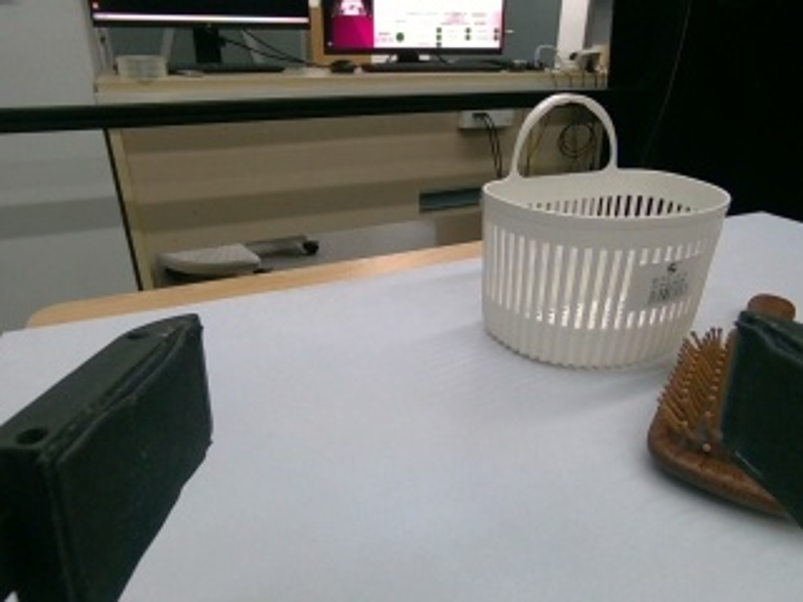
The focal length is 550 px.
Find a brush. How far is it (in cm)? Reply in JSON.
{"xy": [703, 415], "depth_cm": 24.9}
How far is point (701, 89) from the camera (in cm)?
142.5
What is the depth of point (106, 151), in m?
1.25
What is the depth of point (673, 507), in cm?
23.9
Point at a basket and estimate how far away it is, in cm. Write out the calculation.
Location: (600, 267)
Edge pixels: (483, 204), (706, 272)
Size in the image = √((706 - 483)² + (272 - 204)²) = 233 px
True size ≈ 14.3 cm
Depth = focal length × true size / size in the image = 550 × 14.3 / 233 = 33.8 cm
